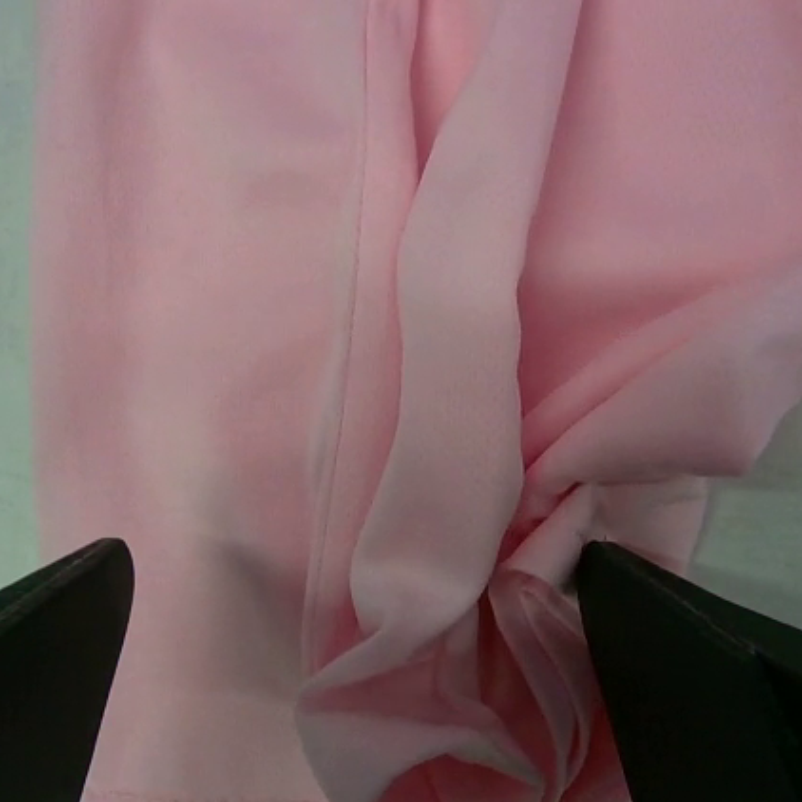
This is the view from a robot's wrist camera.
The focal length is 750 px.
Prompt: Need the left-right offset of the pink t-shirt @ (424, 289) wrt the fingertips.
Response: right by 1.7 centimetres

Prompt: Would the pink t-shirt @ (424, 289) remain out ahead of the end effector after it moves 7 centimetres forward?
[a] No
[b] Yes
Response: [a] No

